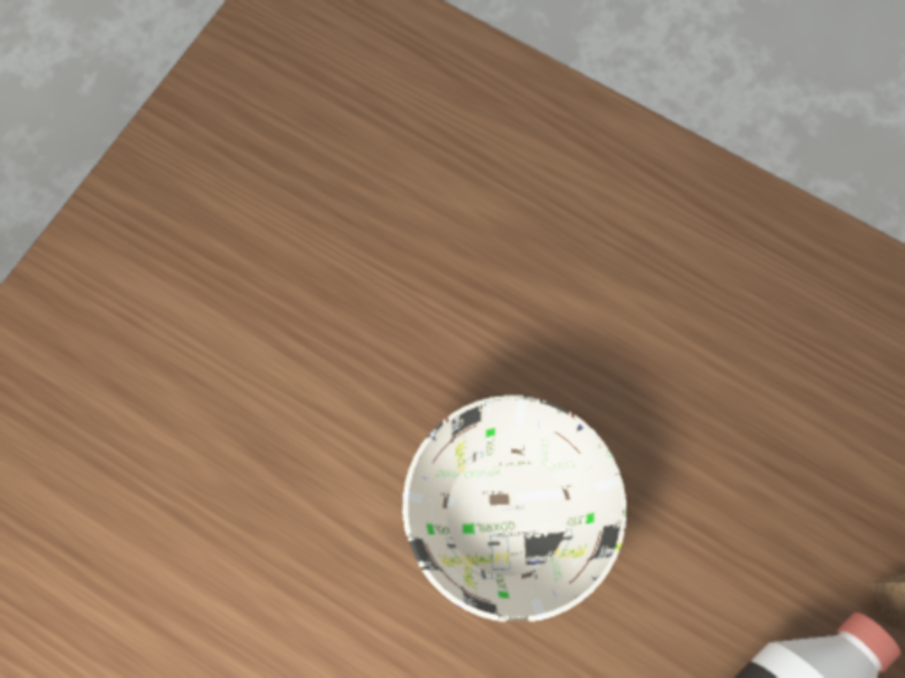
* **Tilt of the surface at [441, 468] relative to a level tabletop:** 62 degrees
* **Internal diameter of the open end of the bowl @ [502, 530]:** 0.117 m
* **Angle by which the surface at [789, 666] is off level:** 51 degrees
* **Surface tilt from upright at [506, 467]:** 90 degrees
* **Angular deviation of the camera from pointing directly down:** 16 degrees
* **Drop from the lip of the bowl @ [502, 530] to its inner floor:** 0.052 m
